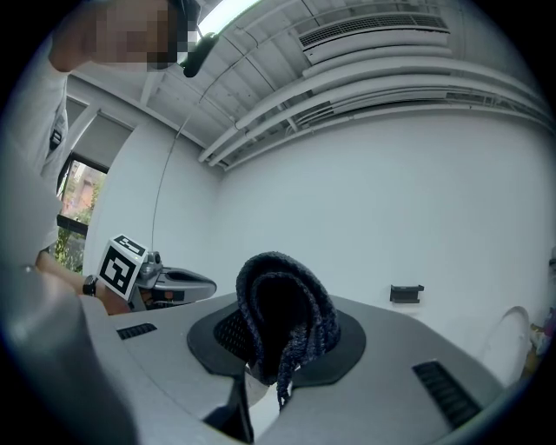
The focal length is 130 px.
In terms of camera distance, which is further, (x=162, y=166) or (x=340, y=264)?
(x=162, y=166)

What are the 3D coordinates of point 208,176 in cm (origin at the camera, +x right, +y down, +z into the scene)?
(-111.8, -74.8, 187.2)

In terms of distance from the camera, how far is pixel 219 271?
1457mm

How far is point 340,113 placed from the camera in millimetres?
1018

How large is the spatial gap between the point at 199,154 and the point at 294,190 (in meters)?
1.717

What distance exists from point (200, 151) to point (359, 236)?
7.782ft

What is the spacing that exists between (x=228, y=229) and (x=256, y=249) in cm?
55.4

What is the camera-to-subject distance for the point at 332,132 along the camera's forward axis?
1.096 meters

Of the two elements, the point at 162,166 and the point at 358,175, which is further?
the point at 162,166

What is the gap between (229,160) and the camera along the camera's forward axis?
2008 millimetres

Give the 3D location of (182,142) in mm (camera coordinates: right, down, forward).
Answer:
(-1436, -1216, 1525)

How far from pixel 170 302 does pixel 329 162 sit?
124.6 cm

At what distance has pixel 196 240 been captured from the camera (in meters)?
1.667

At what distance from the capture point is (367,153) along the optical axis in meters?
0.857

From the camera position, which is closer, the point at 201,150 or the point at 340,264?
the point at 340,264

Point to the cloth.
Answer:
(282, 317)

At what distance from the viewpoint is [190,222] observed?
162.3 centimetres

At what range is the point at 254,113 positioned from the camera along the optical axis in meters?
1.051
